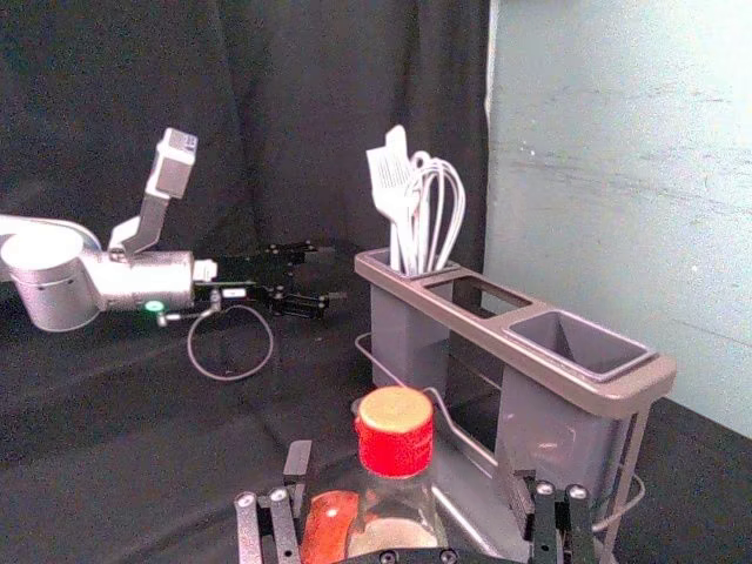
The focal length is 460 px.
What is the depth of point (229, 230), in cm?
87.7
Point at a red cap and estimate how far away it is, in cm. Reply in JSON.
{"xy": [395, 416], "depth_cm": 17.6}
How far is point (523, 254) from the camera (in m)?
0.96
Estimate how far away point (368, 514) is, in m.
0.19
